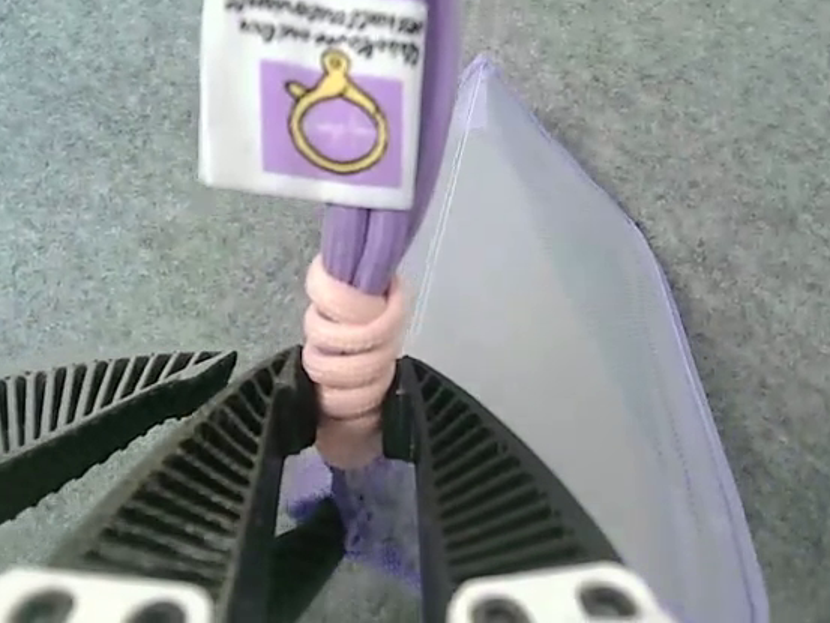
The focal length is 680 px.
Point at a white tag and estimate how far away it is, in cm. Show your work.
Location: (312, 68)
Edges: (201, 76), (419, 99)
Apparent size = sqrt((419 - 201)**2 + (99 - 76)**2) = 219 px
Physical size ~ 2.6 cm
Depth = focal length * physical size / apparent size = 680 * 2.6 / 219 = 8.1 cm
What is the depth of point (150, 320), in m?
0.338
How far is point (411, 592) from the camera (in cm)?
28.3
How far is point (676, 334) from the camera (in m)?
0.306
